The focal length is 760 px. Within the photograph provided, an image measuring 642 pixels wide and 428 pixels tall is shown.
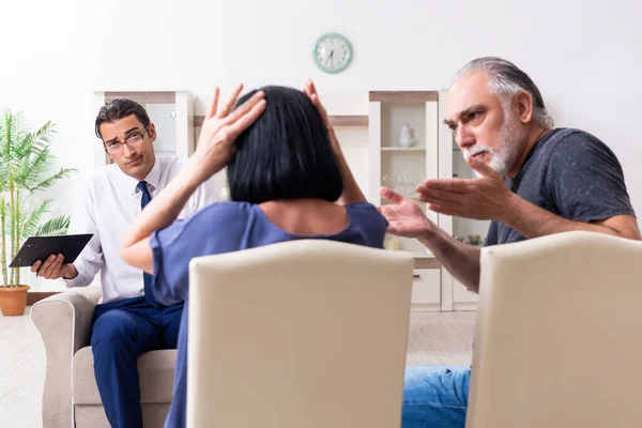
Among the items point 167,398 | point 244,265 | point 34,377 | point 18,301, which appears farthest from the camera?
point 18,301

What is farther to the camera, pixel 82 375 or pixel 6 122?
pixel 6 122

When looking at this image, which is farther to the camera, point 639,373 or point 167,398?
point 167,398

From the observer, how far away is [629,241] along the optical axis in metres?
1.32

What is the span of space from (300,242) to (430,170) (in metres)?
5.17

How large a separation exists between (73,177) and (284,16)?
2.23 meters

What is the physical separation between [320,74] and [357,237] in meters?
5.19

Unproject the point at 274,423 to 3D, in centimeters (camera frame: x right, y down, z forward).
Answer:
(-8, 34, 124)

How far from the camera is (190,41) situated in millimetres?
6371

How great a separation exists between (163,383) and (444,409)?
1.14 m

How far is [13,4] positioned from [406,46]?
3.31 metres

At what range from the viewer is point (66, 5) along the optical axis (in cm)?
637

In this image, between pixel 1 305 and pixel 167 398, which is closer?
pixel 167 398

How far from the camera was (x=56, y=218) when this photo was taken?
21.0ft

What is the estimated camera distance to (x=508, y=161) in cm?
189

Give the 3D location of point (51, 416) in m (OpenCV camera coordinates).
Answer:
(-0.93, 0.70, 2.64)

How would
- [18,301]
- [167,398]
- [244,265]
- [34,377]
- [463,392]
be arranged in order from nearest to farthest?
1. [244,265]
2. [463,392]
3. [167,398]
4. [34,377]
5. [18,301]

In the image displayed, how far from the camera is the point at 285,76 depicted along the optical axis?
21.1 ft

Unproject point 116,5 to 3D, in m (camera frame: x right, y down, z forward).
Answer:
(-1.71, -1.73, 6.35)

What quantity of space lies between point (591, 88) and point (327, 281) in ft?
19.5

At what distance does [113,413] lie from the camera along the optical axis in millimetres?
2445

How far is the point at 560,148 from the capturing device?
68.5 inches

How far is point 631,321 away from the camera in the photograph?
1.33 metres
